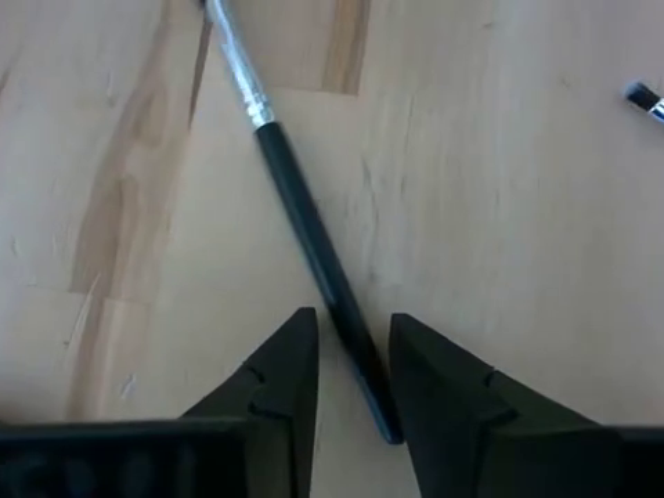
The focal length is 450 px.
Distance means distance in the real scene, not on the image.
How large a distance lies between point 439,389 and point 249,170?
0.235 ft

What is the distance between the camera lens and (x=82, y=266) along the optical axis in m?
0.111

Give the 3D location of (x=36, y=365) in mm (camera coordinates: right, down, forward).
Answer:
(-72, 29, 107)

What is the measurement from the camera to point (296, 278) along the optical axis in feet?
0.365

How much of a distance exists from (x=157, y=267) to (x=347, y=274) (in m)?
0.048

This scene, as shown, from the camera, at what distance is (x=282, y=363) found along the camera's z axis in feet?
0.249

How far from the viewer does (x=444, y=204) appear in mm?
115

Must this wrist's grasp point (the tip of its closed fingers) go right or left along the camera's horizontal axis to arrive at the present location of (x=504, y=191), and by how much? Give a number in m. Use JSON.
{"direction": "right", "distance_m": 0.037}

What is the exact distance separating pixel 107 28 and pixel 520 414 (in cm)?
13.6

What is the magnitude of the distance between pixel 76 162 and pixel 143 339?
5.0 centimetres

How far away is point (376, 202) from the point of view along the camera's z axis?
0.115 metres

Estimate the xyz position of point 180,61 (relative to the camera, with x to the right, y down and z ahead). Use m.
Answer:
(-0.041, -0.051, 0.121)

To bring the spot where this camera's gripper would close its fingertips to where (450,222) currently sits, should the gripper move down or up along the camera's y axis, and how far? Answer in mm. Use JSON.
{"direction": "up", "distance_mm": 27}

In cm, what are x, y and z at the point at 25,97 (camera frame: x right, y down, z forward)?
(-8.3, -4.1, 11.8)

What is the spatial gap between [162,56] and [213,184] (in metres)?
0.040

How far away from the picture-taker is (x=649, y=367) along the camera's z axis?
109 mm

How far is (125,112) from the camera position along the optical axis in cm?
11.8

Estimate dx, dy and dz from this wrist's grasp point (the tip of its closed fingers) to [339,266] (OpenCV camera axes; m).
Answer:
(-0.005, -0.016, 0.002)

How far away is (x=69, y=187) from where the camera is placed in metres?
0.114

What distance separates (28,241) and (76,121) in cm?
3.4

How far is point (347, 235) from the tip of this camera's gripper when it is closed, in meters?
0.024

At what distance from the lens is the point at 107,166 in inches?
4.53
